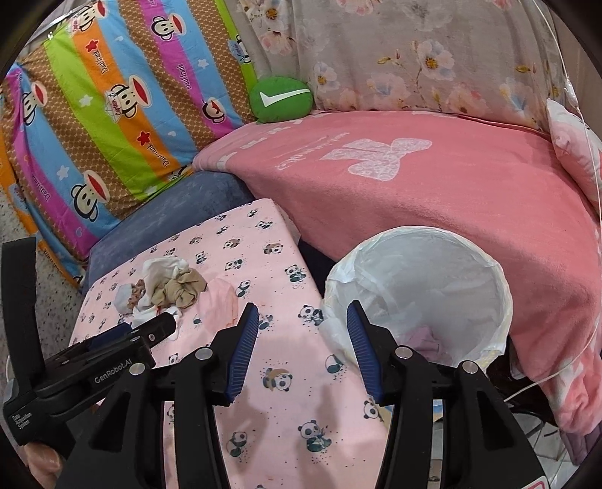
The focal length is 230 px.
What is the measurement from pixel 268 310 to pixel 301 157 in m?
0.438

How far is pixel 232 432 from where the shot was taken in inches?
7.48

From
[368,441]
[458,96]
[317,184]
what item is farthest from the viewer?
[458,96]

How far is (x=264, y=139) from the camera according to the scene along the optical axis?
0.849m

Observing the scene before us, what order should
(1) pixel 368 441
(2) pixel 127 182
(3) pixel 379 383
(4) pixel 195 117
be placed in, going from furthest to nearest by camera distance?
(4) pixel 195 117, (2) pixel 127 182, (1) pixel 368 441, (3) pixel 379 383

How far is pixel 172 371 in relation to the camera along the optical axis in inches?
2.79

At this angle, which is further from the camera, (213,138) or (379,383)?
(213,138)

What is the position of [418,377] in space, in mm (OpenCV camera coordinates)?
(39, 42, 64)

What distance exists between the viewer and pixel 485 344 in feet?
0.638

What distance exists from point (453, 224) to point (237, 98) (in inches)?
48.23

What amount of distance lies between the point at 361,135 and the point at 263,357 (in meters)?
0.653

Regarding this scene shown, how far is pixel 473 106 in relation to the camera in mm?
556

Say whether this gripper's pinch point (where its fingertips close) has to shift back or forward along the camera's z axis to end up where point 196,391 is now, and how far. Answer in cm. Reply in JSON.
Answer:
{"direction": "back", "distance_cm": 7.0}

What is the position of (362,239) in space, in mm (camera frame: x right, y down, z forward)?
(123, -30, 472)

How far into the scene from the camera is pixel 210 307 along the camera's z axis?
1.093 ft

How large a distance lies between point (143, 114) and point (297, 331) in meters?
1.072

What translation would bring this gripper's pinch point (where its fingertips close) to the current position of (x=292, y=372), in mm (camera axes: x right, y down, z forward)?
(-12, 94, 104)

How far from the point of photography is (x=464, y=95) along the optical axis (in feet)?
1.819

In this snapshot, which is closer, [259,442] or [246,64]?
[259,442]

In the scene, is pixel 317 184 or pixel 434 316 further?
pixel 317 184

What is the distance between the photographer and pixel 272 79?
1042 mm

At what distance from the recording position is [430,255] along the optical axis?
13.36 inches

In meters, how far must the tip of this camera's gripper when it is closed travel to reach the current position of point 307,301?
0.175

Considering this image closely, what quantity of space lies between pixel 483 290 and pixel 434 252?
4.09 inches

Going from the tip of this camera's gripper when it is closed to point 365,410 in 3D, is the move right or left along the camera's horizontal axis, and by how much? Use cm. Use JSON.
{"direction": "right", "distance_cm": 6.0}

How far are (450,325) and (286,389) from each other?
0.316 m

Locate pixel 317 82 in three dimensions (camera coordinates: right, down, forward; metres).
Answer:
(0.078, -0.871, 0.956)
